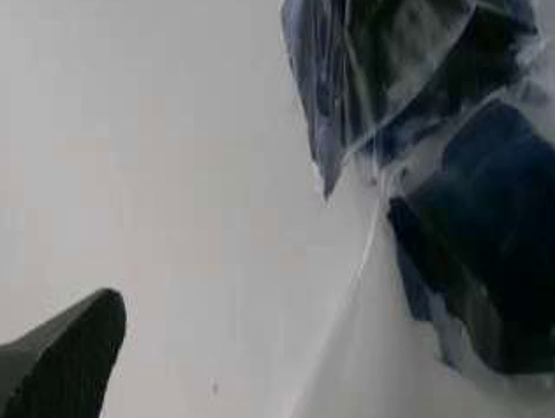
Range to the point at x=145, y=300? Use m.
Looks like 0.234 metres.
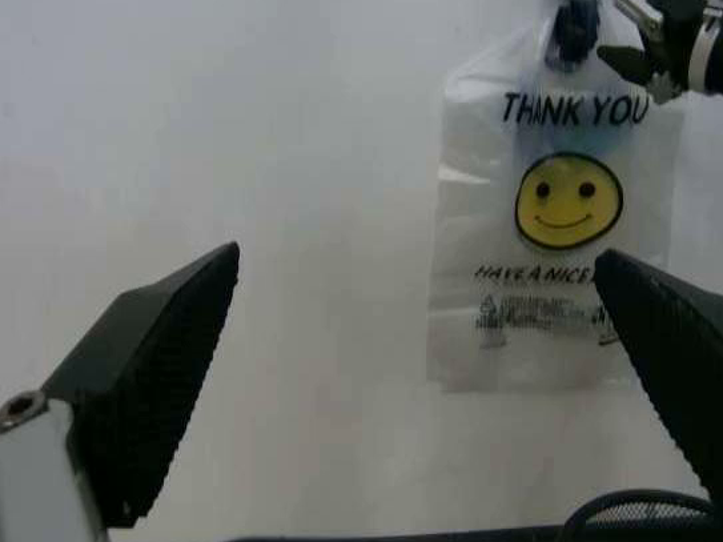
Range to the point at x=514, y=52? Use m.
Looks like 0.454 metres.
